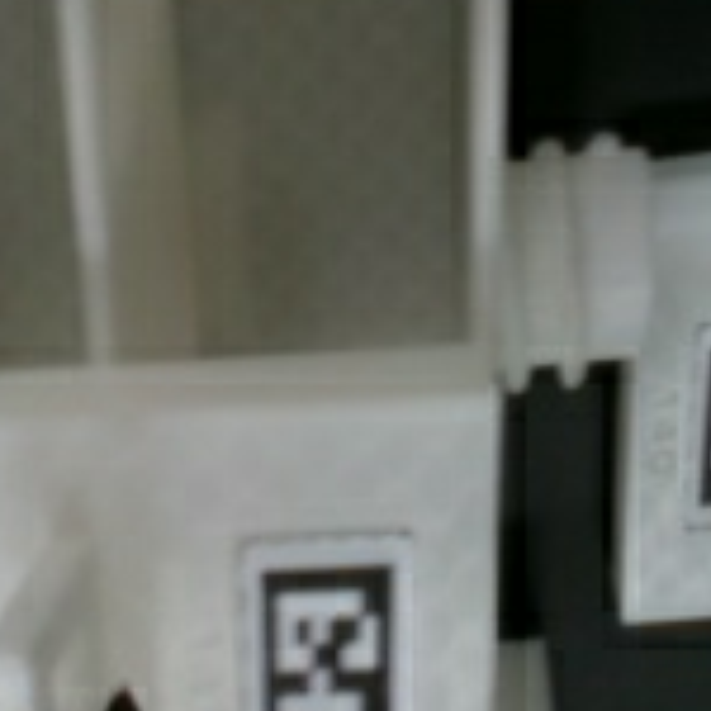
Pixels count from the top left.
Prompt: Is the surface at <263, 305> further back in the scene than the surface at <144, 684>?
A. No
B. Yes
Response: B. Yes

